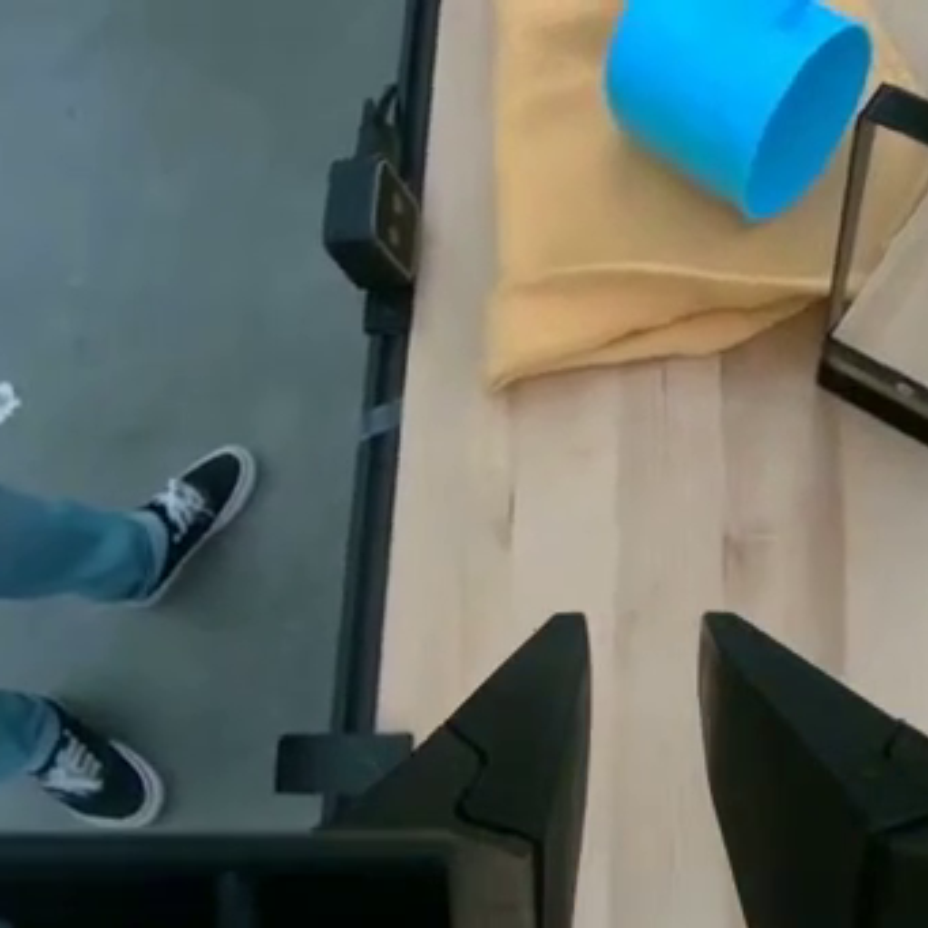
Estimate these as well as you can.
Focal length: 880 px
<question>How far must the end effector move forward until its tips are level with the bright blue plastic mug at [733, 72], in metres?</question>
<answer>0.284 metres.</answer>
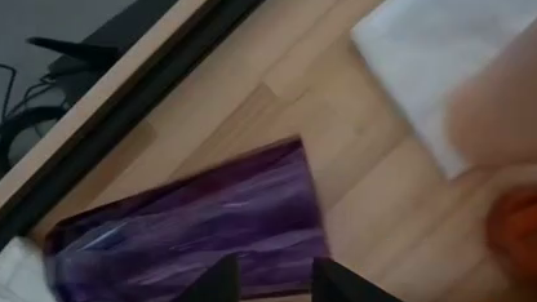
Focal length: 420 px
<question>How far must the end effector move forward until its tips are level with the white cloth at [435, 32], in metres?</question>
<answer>0.178 metres.</answer>
